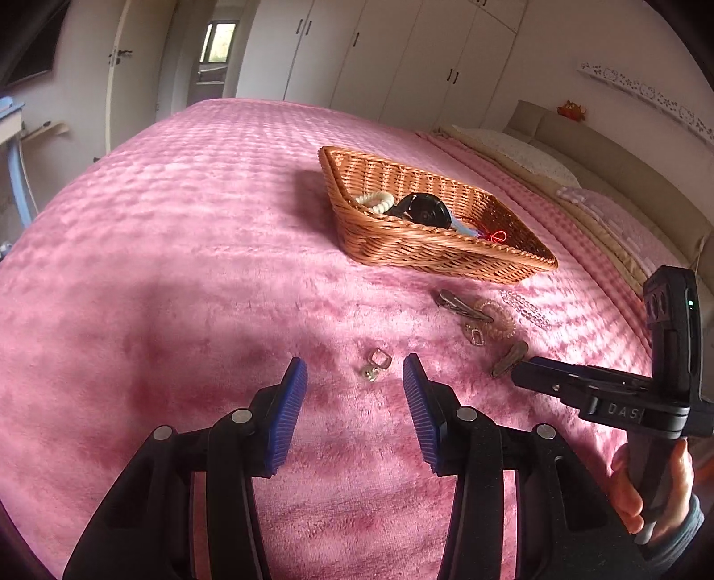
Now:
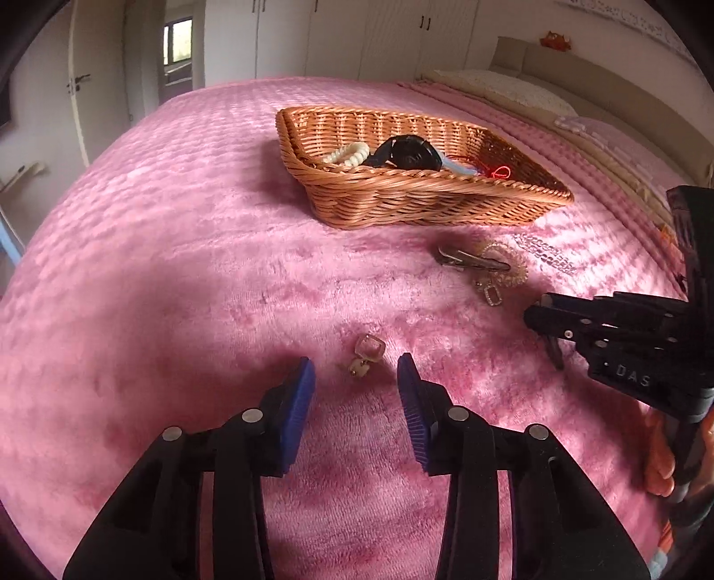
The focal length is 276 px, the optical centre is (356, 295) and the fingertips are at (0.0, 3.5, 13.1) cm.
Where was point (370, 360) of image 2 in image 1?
[379, 368]
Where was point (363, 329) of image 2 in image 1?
[375, 345]
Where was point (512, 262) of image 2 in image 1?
[495, 313]
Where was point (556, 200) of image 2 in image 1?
[541, 265]
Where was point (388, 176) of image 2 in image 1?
[412, 228]
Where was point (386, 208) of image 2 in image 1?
[402, 252]
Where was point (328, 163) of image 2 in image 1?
[364, 207]
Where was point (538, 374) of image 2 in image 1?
[508, 401]
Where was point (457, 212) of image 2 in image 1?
[456, 265]
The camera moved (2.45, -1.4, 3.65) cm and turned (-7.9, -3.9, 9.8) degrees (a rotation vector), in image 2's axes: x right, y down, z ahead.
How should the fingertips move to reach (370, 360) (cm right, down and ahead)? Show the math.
Match in image 1: (379, 368)
Lens distortion: small
Without the rotation = (379, 368) rotated by (7.9, 3.9, -9.8) degrees = (406, 323)
Parallax in y = 323 - 360 = -37 px
Pixels from centre = 323 - 295 = 28 px
Depth = (focal length * move down - pixels from centre * move ahead) / parallax = (276 * (-1.4) - 28 * 3.65) / (-37) = (-386.4 - 102.2) / (-37) = -488.6 / (-37) = 13.2 cm
Right of the camera = (x - centre x) * depth / focal length = (370 - 356) * 13.2 / 276 = 0.7 cm
Down from the camera = (y - centre y) * depth / focal length = (360 - 295) * 13.2 / 276 = 3.1 cm
From the fingertips = (right, down, depth) - fingertips = (0.7, 3.1, 13.2) - (0.0, 3.5, 13.1) = (0.7, -0.4, 0.1) cm
Would the fingertips close on that exact spot? yes
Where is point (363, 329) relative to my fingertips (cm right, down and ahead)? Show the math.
Match in image 1: (375, 345)
Lens distortion: small
Without the rotation = (375, 345) rotated by (7.9, 3.9, -9.8) degrees = (398, 301)
Parallax in x = 398 - 363 = 35 px
Pixels from centre = 398 - 356 = 42 px
Depth = (focal length * move right - pixels from centre * move ahead) / parallax = (276 * 2.45 - 42 * 3.65) / 35 = (676.2 - 153.3) / 35 = 522.9 / 35 = 14.9 cm
Right of the camera = (x - centre x) * depth / focal length = (363 - 356) * 14.9 / 276 = 0.4 cm
Down from the camera = (y - centre y) * depth / focal length = (329 - 295) * 14.9 / 276 = 1.8 cm
From the fingertips = (right, down, depth) - fingertips = (0.4, 1.8, 14.9) - (0.0, 3.5, 13.1) = (0.4, -1.7, 1.8) cm
Would the fingertips close on that exact spot? no
